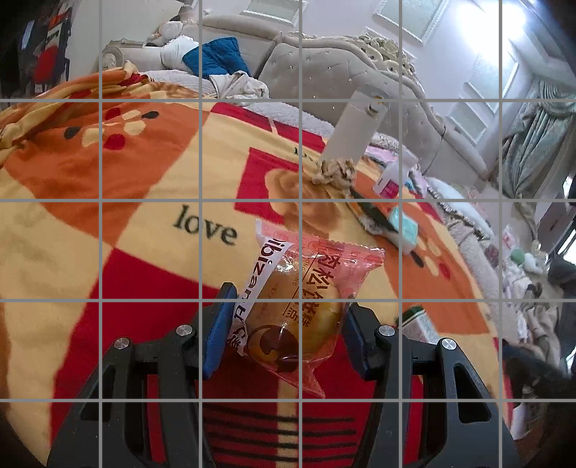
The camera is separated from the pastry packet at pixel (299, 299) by 10 cm.
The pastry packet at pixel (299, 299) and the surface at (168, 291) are 8 cm apart.
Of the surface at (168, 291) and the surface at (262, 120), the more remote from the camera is the surface at (262, 120).
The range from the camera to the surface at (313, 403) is 11 cm.
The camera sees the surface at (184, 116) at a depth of 31 cm.
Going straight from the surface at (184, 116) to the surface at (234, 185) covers 20 cm.
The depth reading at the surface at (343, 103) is 129 cm.
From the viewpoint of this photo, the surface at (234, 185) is 23 cm away.
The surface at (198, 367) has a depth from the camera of 6 cm.
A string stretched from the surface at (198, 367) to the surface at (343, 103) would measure 160 cm.
